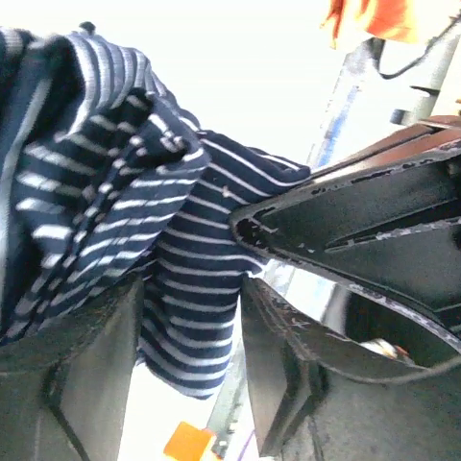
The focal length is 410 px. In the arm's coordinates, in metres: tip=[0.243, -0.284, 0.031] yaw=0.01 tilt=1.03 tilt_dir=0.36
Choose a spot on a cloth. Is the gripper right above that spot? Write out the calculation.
Cloth: at (101, 189)
Going straight down, the gripper lands at: (186, 286)
Gap right in the image ≈ -0.031 m
Gap up in the image ≈ 0.051 m
Image right, in the arm's axes = (cos(yaw), sin(yaw)) = (cos(0.01), sin(0.01)) = (1.000, 0.010)
Image up, in the arm's axes = (-sin(yaw), cos(yaw)) = (-0.010, 1.000)
Move = gap right · image right + gap up · image up = -0.031 · (1.000, 0.010) + 0.051 · (-0.010, 1.000) = (-0.032, 0.051) m
Target = tip + move = (0.243, -0.284) + (-0.032, 0.051) = (0.211, -0.233) m
Distance to move = √((-0.032)² + 0.051²) = 0.060 m
Lined up (within 0.02 m)? 0.060 ≥ 0.02, so no
